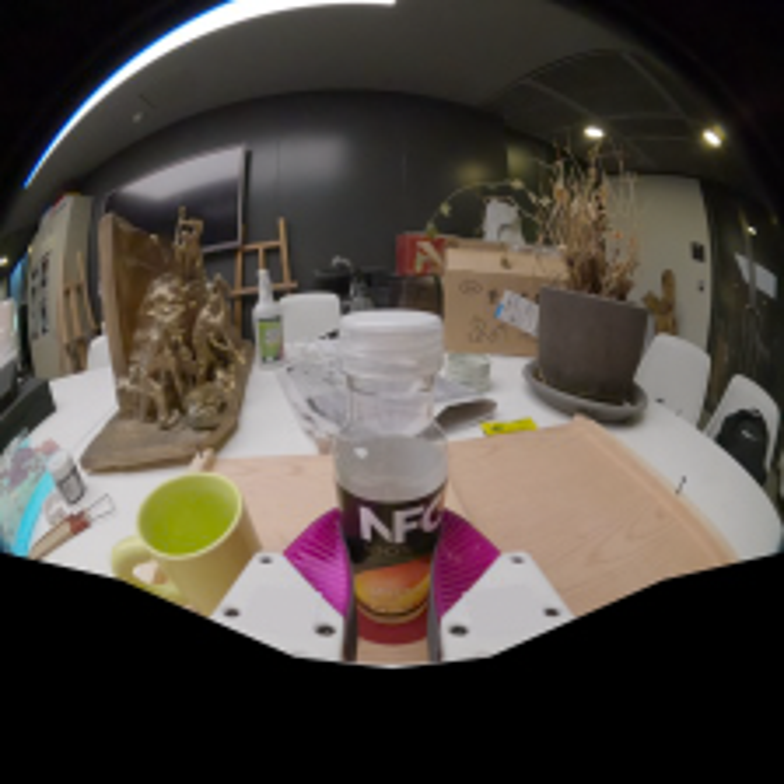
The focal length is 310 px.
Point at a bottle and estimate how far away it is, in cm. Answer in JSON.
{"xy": [386, 453], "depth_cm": 9.9}
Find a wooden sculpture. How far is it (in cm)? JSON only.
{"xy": [176, 397], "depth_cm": 36.6}
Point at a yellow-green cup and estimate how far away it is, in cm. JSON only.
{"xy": [201, 533], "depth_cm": 17.9}
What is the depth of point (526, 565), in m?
0.09
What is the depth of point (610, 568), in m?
0.18
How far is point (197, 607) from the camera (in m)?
0.13
